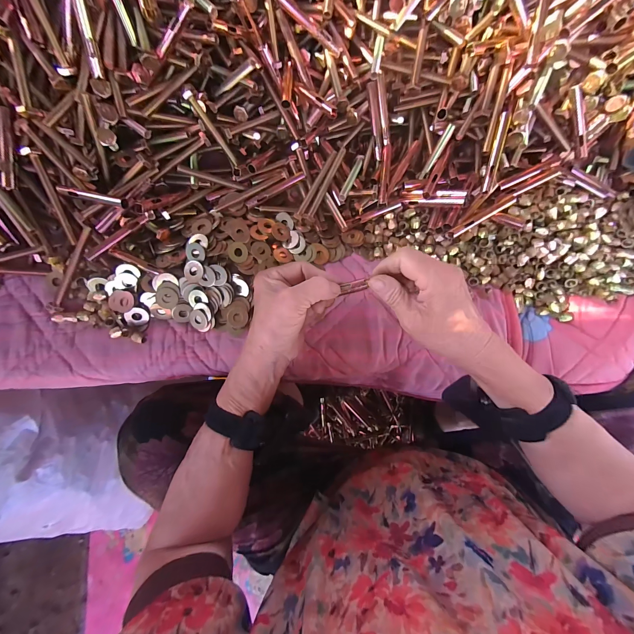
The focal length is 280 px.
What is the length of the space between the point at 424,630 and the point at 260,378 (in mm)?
210

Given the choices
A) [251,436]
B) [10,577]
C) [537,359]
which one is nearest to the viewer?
[251,436]

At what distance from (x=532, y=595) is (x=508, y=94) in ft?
1.58

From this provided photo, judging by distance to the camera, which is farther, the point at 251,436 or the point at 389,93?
the point at 389,93

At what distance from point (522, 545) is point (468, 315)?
192mm

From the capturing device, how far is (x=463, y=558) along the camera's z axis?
220mm

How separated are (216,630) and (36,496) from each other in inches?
18.40

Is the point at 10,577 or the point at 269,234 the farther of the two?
the point at 10,577

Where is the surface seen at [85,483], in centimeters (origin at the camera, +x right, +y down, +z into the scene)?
(-42.1, 30.3, 51.2)

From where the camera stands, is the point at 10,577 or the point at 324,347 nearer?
the point at 324,347

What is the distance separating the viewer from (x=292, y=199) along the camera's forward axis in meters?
0.40

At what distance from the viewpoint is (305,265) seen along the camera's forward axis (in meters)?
0.28

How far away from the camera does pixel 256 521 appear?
33.8 centimetres

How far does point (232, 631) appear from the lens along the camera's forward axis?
210 mm

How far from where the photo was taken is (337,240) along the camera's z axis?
0.38 m

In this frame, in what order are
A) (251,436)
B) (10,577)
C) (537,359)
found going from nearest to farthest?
(251,436)
(537,359)
(10,577)

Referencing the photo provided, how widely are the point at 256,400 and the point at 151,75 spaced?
0.37m

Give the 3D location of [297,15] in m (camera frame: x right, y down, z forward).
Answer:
(-0.022, -0.330, 0.308)

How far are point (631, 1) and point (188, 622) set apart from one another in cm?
68.7

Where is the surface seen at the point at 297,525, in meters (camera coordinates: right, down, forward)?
(-0.025, 0.263, 0.355)

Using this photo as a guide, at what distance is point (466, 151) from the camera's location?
38.5 cm

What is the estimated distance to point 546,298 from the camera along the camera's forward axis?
0.37m

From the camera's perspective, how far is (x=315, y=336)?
34.9cm
